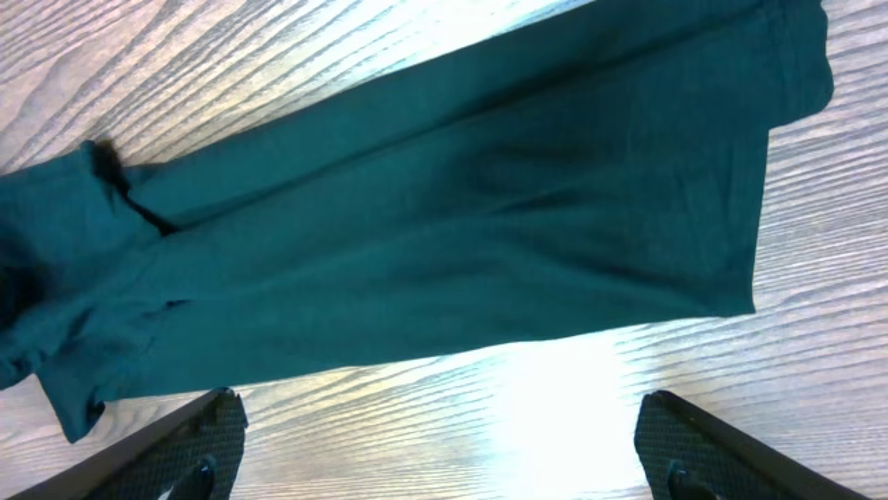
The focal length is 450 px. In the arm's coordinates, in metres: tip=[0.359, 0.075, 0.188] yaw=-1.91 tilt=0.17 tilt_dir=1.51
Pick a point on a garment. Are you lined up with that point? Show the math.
Garment: pixel (507, 199)
Spot straight below the gripper: (494, 159)
Gap right in the picture: about 0.009 m
Gap up in the picture: about -0.023 m
Picture right, in the arm's axes = (cos(yaw), sin(yaw)) = (cos(-1.91), sin(-1.91)) = (-0.333, -0.943)
Picture up, in the arm's axes = (-sin(yaw), cos(yaw)) = (0.943, -0.333)
Move = gap right * picture right + gap up * picture up = 0.009 * (-0.333, -0.943) + (-0.023) * (0.943, -0.333) = (-0.025, -0.001) m
Target = tip + move = (0.359, 0.075) + (-0.025, -0.001) = (0.334, 0.074) m
Length of the move = sqrt((-0.025)^2 + (-0.001)^2) = 0.025 m
Lined up (within 0.02 m)? 0.025 >= 0.02, so no
